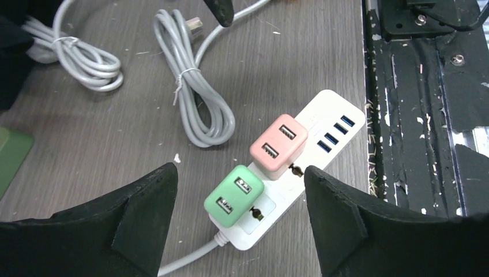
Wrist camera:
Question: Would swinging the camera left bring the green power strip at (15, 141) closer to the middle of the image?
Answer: yes

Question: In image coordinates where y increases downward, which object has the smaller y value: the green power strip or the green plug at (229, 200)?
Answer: the green power strip

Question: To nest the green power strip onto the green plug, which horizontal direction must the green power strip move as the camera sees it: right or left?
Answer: right

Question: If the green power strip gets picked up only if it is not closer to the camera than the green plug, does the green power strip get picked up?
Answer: yes

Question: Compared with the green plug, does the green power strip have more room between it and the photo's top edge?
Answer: no

